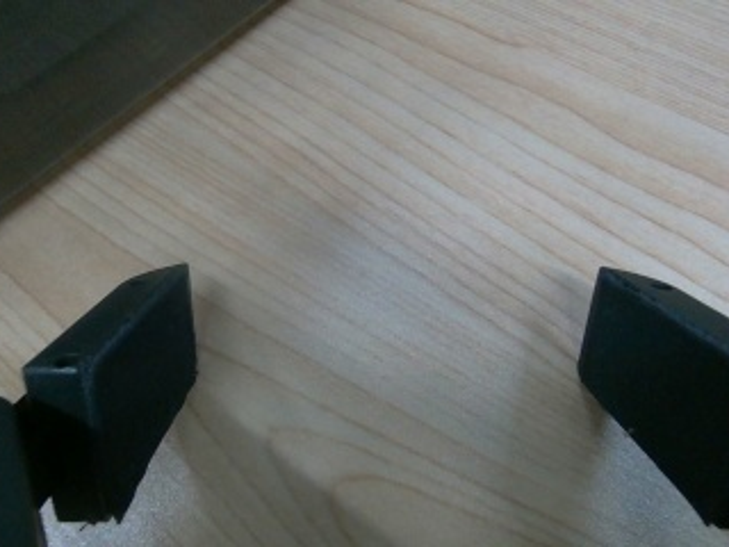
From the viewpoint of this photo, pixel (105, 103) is 129 millimetres away.
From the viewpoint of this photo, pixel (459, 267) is 114 millimetres away.
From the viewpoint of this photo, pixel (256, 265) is 111 millimetres away.
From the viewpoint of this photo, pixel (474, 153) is 129 millimetres away.
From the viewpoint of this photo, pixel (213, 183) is 122 millimetres away.
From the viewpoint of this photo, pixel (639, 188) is 126 millimetres away.
